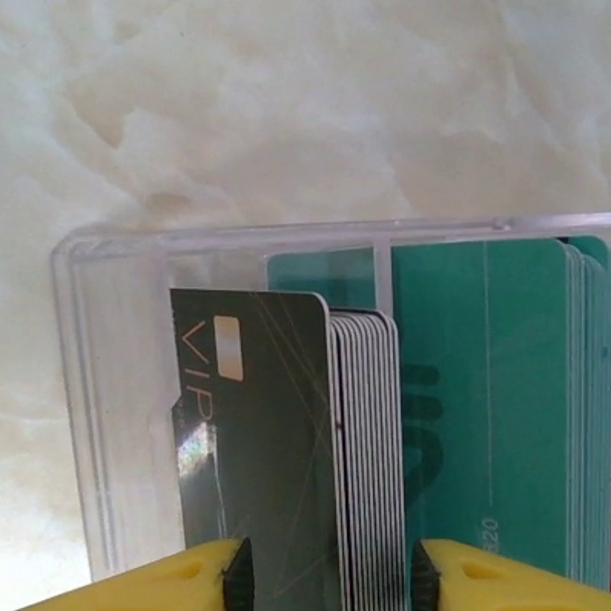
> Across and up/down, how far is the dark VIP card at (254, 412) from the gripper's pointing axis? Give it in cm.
1.3 cm to the left, 2.0 cm up
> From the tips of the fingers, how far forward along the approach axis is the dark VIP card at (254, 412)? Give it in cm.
1.3 cm
